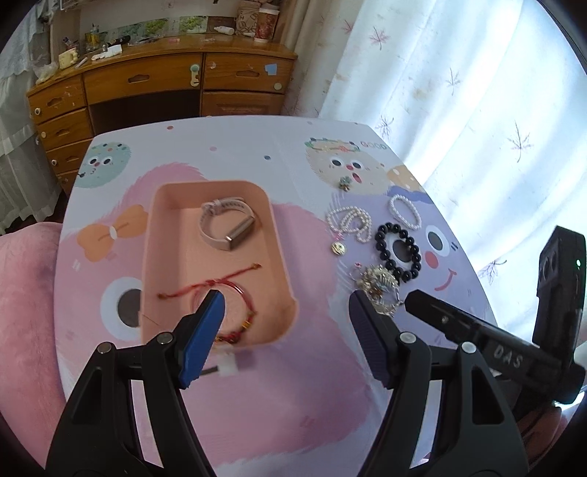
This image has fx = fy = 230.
> Please give distance of the small green charm at pixel (345, 182) from the table at pixel (257, 147). Roughly is fine. Answer in a sentence.
The direct distance between the small green charm at pixel (345, 182) and the table at pixel (257, 147) works out to 162 millimeters.
> Tell me which of the table at pixel (257, 147) and the pink tray at pixel (279, 266) is more distant from the lens. Answer in a sentence.
Checking the table at pixel (257, 147) against the pink tray at pixel (279, 266), the farther from the camera turns out to be the table.
> depth from camera for the small green charm at pixel (345, 182)
Roughly is fine. Answer in a sentence.
The small green charm at pixel (345, 182) has a depth from the camera of 354 millimeters.
